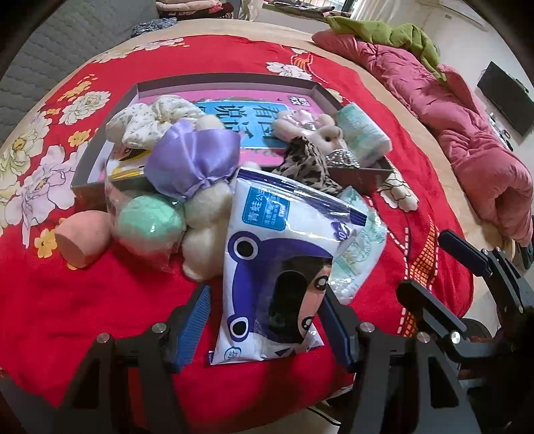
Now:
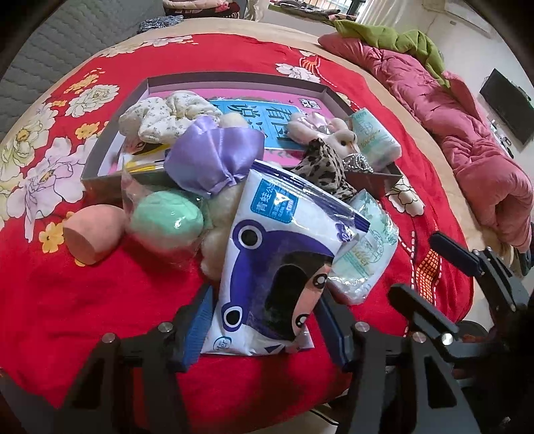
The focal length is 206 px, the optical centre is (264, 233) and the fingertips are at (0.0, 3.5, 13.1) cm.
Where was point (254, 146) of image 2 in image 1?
[229, 147]
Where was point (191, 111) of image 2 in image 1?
[175, 115]
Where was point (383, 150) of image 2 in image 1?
[372, 144]
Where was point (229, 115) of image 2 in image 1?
[205, 118]
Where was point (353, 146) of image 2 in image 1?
[339, 141]
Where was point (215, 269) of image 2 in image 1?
[197, 271]
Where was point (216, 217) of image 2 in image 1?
[192, 220]
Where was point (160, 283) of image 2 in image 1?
[146, 284]
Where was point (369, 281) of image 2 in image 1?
[356, 281]
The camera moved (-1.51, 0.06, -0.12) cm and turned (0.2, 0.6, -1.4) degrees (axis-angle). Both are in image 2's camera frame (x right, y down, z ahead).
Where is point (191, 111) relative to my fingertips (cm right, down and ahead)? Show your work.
In image 1: (175, 115)
Lens distortion: too large to triangulate
Depth ~ 16.4 cm
Right of the camera ~ -7.1 cm
Down from the camera ~ -11.8 cm
Offset = (right, down, depth) - fingertips = (-7.1, -11.8, 16.4) - (0.0, 3.5, 13.1) = (-7.1, -15.3, 3.3) cm
Between the fingers? no
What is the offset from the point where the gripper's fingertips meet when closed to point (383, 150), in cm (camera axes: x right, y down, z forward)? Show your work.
In image 1: (372, 144)
Lens distortion: too large to triangulate
Depth ~ 17.7 cm
Right of the camera ~ 12.5 cm
Down from the camera ~ -8.8 cm
Offset = (right, down, depth) - fingertips = (12.5, -8.8, 17.7) - (0.0, 3.5, 13.1) = (12.5, -12.3, 4.6) cm
Between the fingers? no
